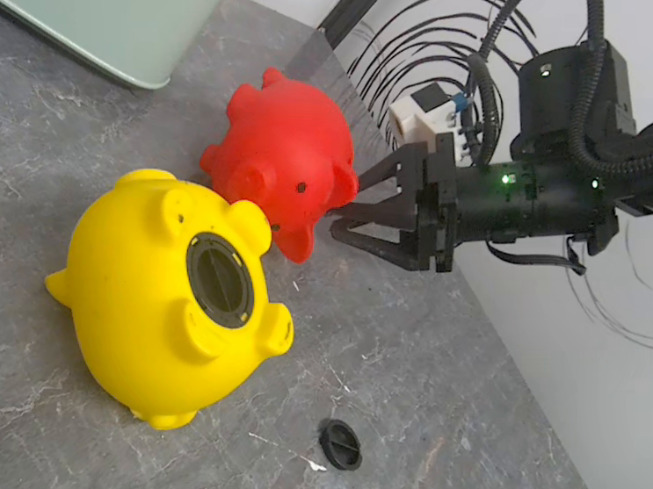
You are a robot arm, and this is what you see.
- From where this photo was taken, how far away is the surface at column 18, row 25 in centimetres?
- Estimated at 41.8 cm.
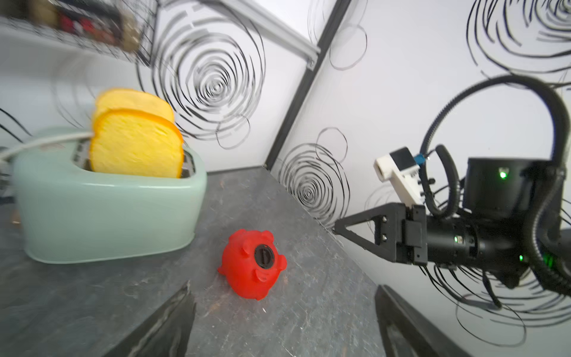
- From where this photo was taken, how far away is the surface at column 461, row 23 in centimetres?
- Estimated at 45.1 cm.
